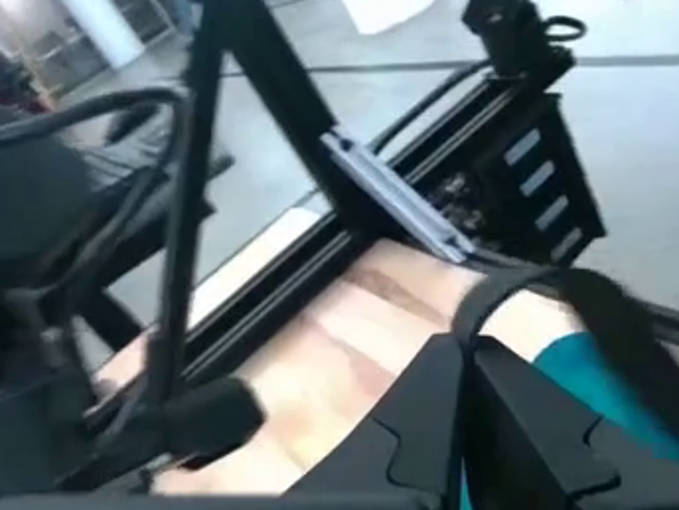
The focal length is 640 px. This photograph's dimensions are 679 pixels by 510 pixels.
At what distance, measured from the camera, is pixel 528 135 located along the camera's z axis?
61.5 cm

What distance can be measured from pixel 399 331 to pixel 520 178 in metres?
0.251

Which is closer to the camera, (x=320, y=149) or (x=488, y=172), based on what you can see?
(x=320, y=149)

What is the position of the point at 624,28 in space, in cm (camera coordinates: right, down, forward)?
(116.9, -92.7, 249.3)

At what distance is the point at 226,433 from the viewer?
28.0cm

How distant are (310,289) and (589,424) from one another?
0.484 meters

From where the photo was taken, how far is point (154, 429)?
273mm

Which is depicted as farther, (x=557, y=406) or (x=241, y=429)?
(x=241, y=429)

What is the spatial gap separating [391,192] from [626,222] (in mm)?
1303

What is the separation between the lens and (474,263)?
0.473 m

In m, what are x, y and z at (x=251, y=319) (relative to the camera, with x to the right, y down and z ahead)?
(-0.071, 0.054, 0.546)

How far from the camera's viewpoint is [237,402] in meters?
0.283

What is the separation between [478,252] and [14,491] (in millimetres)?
347

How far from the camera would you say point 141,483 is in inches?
10.51

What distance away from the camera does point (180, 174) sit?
1.568 feet

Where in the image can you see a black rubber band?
[608, 329]

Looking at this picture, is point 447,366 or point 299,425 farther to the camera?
point 299,425

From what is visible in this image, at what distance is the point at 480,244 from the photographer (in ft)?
2.046
